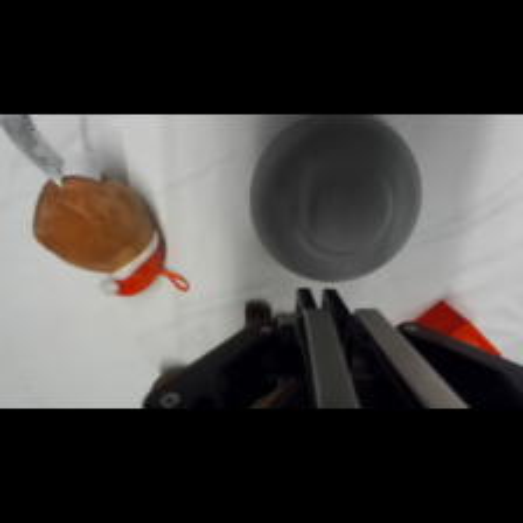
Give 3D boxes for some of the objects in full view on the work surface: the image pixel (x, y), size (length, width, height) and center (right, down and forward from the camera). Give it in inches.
brown object: [92, 225], [3.5, 3.0, 3.3], [-5.9, -1.6, 11.0] in
gray bowl: [332, 199], [6.1, 5.8, 2.4], [2.7, -2.3, 10.9] in

